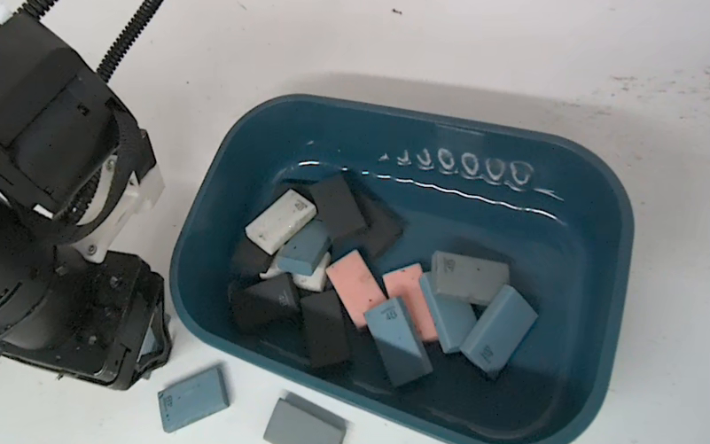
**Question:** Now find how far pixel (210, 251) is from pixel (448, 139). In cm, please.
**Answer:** 16.8 cm

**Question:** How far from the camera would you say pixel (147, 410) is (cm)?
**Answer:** 39.8 cm

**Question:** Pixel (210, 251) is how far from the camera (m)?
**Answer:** 0.394 m

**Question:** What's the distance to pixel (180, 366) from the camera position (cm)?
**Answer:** 40.7 cm

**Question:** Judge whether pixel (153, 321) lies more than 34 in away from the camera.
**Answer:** No

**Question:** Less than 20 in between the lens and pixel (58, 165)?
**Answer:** Yes

